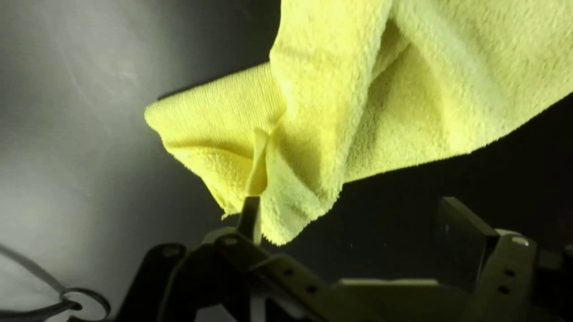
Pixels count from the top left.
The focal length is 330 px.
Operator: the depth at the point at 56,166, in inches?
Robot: 11.7 in
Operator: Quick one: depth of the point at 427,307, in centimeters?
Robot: 8.7 cm
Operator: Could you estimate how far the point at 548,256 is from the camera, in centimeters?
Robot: 11.5 cm
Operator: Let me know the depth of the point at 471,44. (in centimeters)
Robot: 19.9 cm
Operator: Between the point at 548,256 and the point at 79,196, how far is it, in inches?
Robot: 13.9 in
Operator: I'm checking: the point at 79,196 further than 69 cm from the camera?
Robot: no
